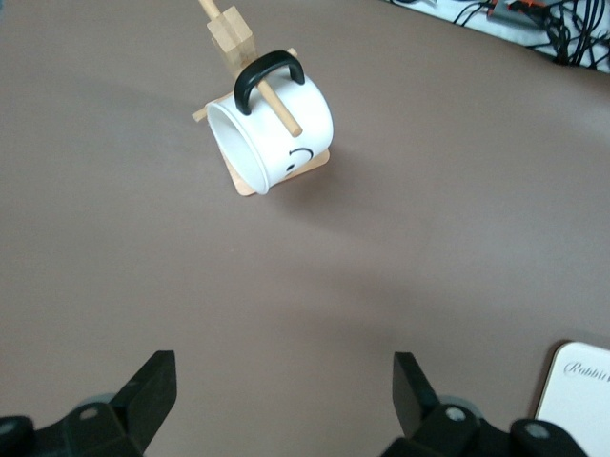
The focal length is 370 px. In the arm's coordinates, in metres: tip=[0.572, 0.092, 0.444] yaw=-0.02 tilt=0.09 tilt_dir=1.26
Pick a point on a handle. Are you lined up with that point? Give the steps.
Handle: pixel (278, 59)
Spot straight below the gripper: (295, 269)
Error right in the image ≈ -0.006 m
Error up in the image ≈ 0.197 m
Image right, in the arm's axes = (cos(yaw), sin(yaw)) = (cos(-0.02), sin(-0.02)) = (1.000, -0.020)
Image up, in the arm's axes = (-sin(yaw), cos(yaw)) = (0.020, 1.000)
Move = error right * image right + error up * image up = -0.006 * (1.000, -0.020) + 0.197 * (0.020, 1.000) = (-0.002, 0.197) m
Target = tip + move = (0.572, 0.092) + (-0.002, 0.197) = (0.570, 0.289) m
Length of the move = sqrt((-0.002)^2 + 0.197^2) = 0.197 m
Lined up (within 0.02 m)? 0.197 >= 0.02, so no
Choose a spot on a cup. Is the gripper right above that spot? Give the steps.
Cup: pixel (261, 149)
Spot straight below the gripper: (295, 269)
Error right in the image ≈ -0.023 m
Error up in the image ≈ 0.133 m
Image right, in the arm's axes = (cos(yaw), sin(yaw)) = (cos(-0.02), sin(-0.02)) = (1.000, -0.020)
Image up, in the arm's axes = (-sin(yaw), cos(yaw)) = (0.020, 1.000)
Move = error right * image right + error up * image up = -0.023 * (1.000, -0.020) + 0.133 * (0.020, 1.000) = (-0.020, 0.133) m
Target = tip + move = (0.572, 0.092) + (-0.020, 0.133) = (0.552, 0.225) m
Length of the move = sqrt((-0.020)^2 + 0.133^2) = 0.134 m
Lined up (within 0.02 m)? 0.134 >= 0.02, so no
